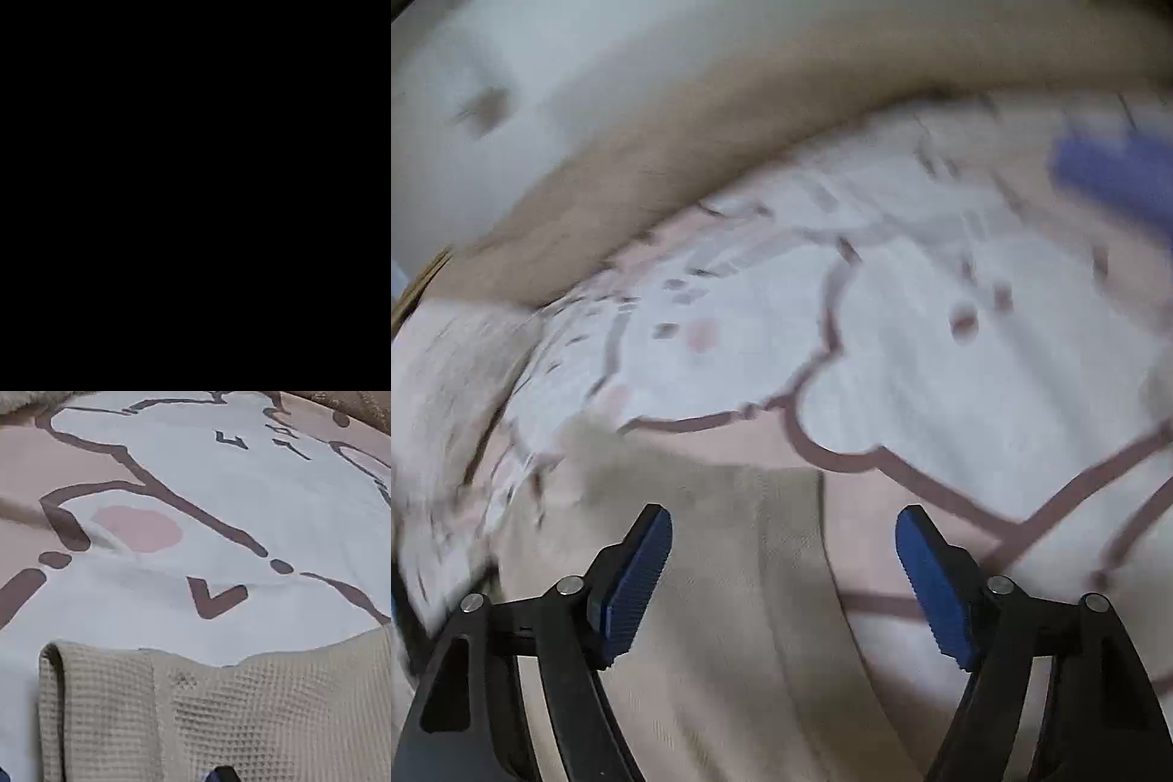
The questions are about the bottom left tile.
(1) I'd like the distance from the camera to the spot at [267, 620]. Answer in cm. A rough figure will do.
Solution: From the viewpoint of this photo, the spot at [267, 620] is 18 cm away.
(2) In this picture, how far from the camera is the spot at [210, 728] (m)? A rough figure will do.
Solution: The distance between the lens and the spot at [210, 728] is 0.12 m.
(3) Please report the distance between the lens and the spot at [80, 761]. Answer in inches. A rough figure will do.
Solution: The camera sees the spot at [80, 761] at a depth of 4 in.
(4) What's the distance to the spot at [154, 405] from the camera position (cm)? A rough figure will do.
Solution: The z-distance from the camera to the spot at [154, 405] is 38 cm.
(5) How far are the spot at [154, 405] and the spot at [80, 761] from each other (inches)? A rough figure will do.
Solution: The direct distance between the spot at [154, 405] and the spot at [80, 761] works out to 14 in.
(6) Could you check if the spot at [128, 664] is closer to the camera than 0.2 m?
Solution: yes
